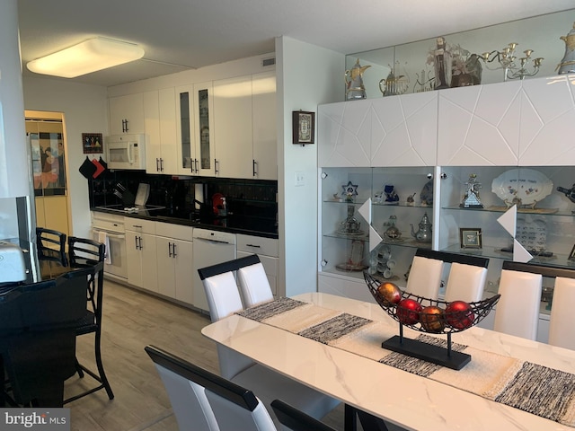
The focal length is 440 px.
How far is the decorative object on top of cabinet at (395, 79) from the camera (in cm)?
356.4
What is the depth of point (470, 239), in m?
3.29
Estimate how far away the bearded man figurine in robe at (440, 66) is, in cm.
315.4
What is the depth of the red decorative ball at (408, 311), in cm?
169.2
